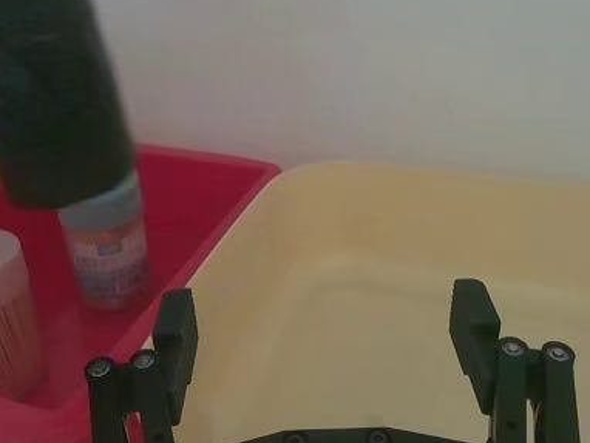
Query: Work out whether pixel (547,422) or pixel (476,6) is the more distant one. Answer in a sentence.
Result: That's pixel (476,6).
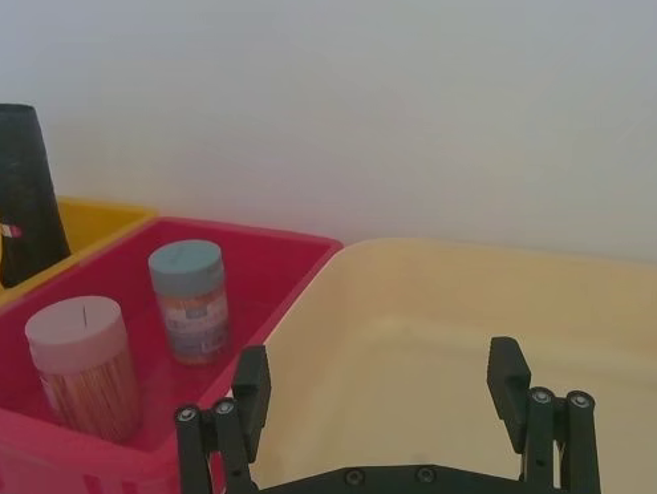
Query: Work out whether pixel (364,209) or pixel (260,341) is the more distant one. Answer in a sentence.
Result: That's pixel (364,209).
